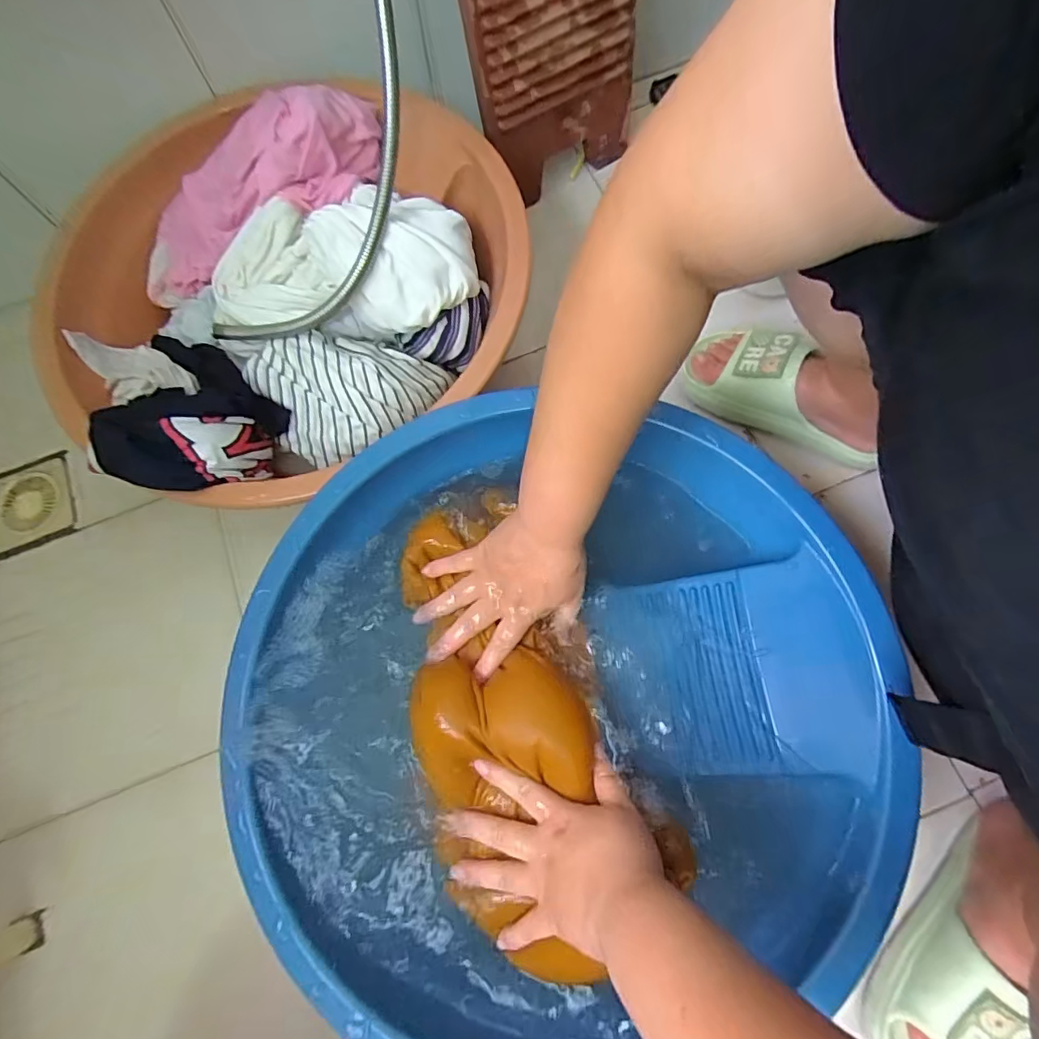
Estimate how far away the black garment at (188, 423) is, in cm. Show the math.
Endpoints: (89, 417), (289, 416)
Actual size ≈ 18.5 cm
Size in the image = √((289 - 89)² + (417 - 416)²) = 200 px
Focal length ≈ 520 px
Depth = focal length × actual size / size in the image = 520 × 18.5 / 200 = 48.1 cm
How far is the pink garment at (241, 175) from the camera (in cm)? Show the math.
Endpoints: (150, 264), (382, 116)
Actual size ≈ 29.4 cm
Size in the image = √((382 - 150)² + (264 - 116)²) = 275 px
Depth = focal length × actual size / size in the image = 520 × 29.4 / 275 = 55.6 cm
